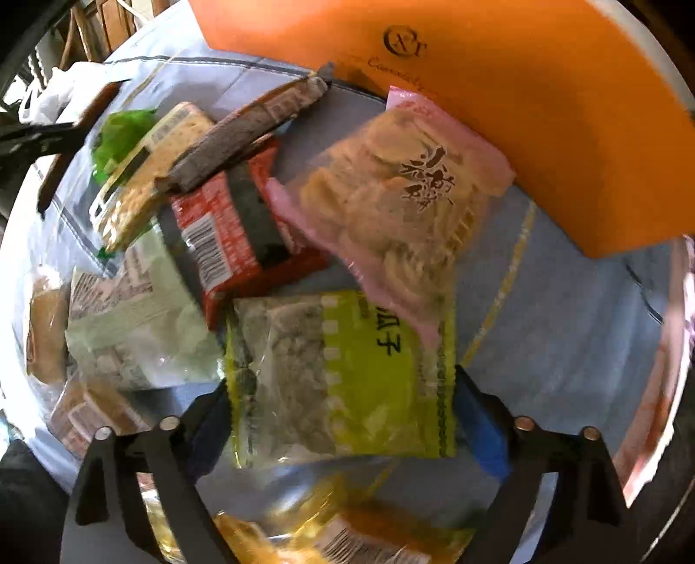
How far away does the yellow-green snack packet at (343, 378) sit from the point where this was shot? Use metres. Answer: 0.102 metres
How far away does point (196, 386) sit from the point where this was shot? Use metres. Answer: 0.121 metres
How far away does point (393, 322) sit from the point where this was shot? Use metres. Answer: 0.103 metres
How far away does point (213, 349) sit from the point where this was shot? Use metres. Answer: 0.113 metres
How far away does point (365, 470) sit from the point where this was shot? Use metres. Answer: 0.125 metres
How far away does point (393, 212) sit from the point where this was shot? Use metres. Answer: 0.097 metres
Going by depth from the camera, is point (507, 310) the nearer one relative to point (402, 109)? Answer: no
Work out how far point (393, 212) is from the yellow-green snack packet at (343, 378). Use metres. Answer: 0.067 metres
